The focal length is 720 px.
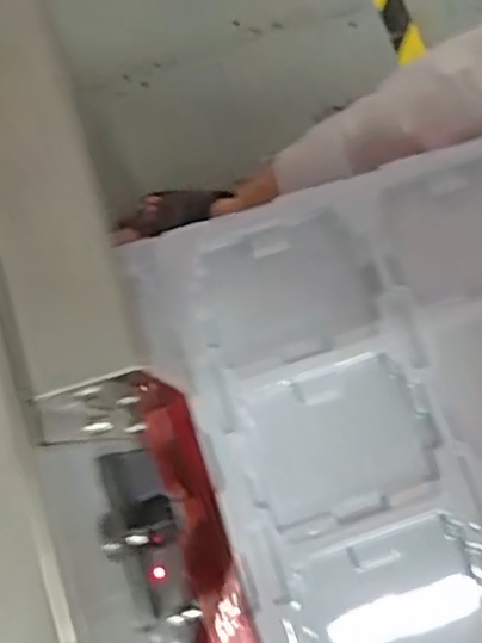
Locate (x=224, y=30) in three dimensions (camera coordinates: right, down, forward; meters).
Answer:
(-0.023, -0.432, 1.038)

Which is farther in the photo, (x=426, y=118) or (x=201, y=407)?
(x=426, y=118)

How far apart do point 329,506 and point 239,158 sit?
0.653m

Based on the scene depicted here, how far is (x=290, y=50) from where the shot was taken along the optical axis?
1028 millimetres

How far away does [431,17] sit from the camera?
102.2 centimetres

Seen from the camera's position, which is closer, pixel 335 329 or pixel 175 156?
pixel 335 329

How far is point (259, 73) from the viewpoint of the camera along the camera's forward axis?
1021 millimetres

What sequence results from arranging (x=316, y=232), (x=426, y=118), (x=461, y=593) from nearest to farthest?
1. (x=461, y=593)
2. (x=316, y=232)
3. (x=426, y=118)

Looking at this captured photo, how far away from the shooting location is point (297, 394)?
441 millimetres

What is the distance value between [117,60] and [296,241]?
0.694 metres

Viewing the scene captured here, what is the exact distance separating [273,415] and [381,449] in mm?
68

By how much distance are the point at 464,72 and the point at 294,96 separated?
1.786 ft

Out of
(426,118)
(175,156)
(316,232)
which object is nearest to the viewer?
(316,232)

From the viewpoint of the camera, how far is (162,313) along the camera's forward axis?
1.469 feet

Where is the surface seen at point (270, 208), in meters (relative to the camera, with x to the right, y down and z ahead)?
(0.020, -0.075, 0.464)

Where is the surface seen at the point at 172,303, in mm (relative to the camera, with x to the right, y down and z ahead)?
(-42, -12, 450)

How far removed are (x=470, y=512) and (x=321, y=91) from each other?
2.425 ft

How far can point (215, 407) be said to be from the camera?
43.8cm

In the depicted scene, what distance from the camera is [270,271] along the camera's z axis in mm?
457

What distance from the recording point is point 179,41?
1041 mm

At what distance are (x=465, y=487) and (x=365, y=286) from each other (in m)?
0.134

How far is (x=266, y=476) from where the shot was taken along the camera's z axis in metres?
0.433
